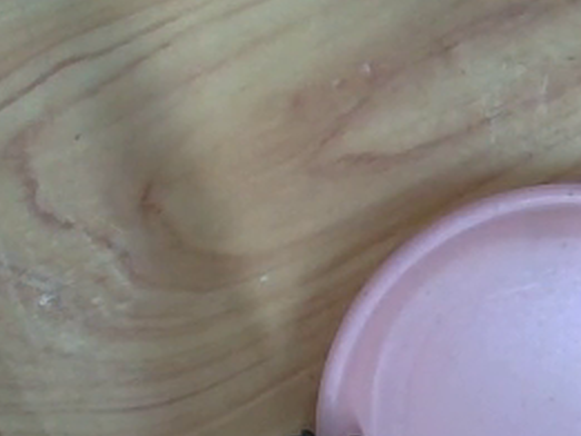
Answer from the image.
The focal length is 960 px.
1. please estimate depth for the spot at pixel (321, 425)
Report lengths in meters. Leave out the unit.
0.145
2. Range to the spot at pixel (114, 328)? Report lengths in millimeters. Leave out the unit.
145
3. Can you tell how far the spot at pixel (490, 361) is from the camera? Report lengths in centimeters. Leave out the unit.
14.7
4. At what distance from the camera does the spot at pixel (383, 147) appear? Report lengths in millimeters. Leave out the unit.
143
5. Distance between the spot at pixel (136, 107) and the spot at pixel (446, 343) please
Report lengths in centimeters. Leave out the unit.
5.7
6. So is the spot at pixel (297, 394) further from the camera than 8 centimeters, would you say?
Yes.
